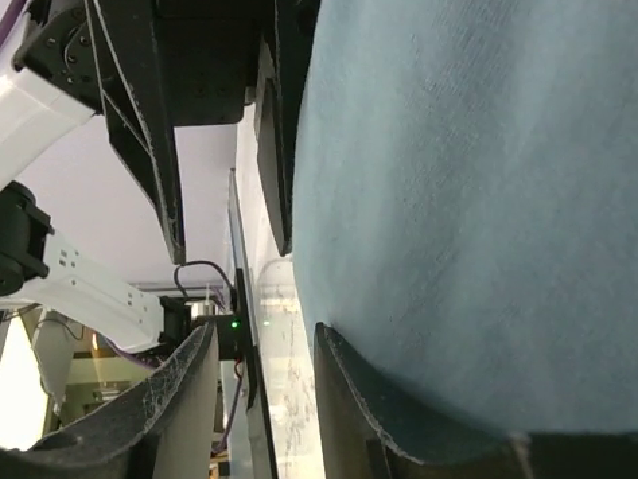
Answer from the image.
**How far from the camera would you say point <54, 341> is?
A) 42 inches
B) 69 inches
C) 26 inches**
A) 42 inches

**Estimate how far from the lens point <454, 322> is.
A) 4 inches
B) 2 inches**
A) 4 inches

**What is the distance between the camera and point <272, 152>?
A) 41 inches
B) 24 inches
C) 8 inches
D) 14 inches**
C) 8 inches

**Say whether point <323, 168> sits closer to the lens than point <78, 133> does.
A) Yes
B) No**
A) Yes

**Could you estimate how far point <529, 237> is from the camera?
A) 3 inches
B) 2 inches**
A) 3 inches

